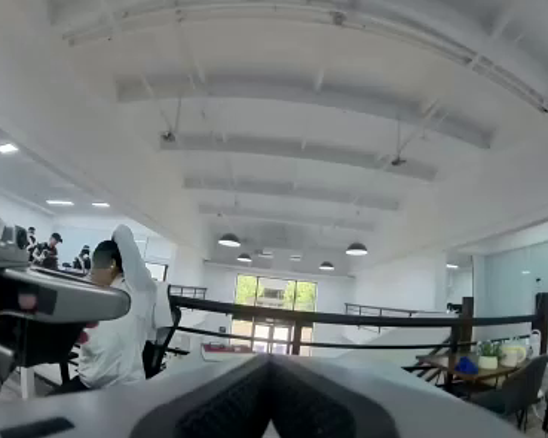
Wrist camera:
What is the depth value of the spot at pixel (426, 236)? 433.1 cm
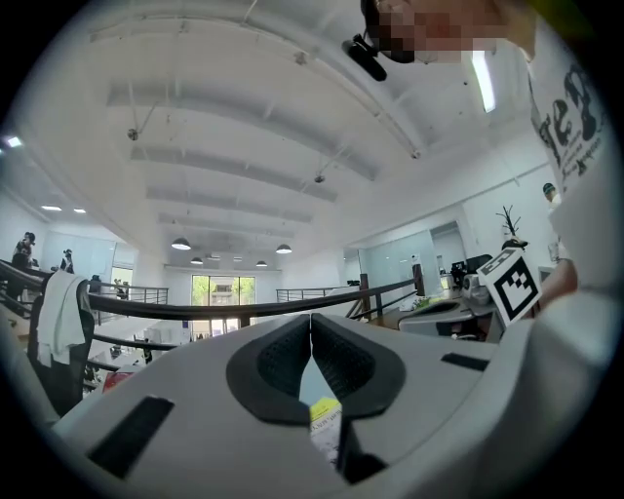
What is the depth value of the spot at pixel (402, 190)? 302.3 cm
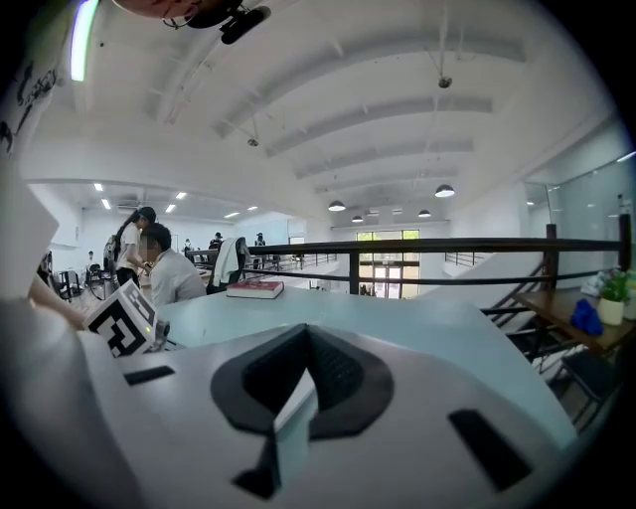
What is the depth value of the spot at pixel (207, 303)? 61.4 cm
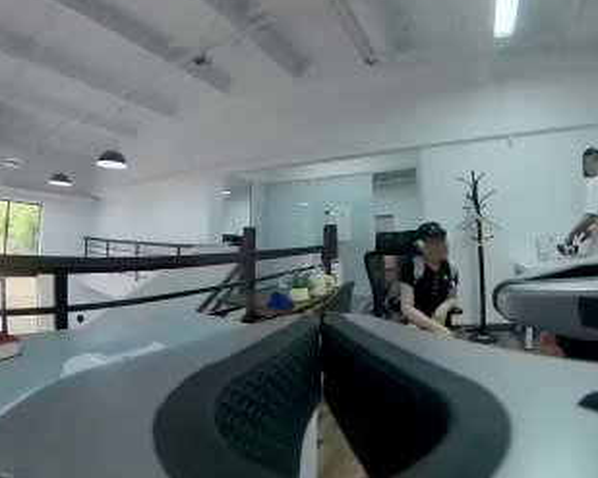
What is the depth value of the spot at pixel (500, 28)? 186.8 cm
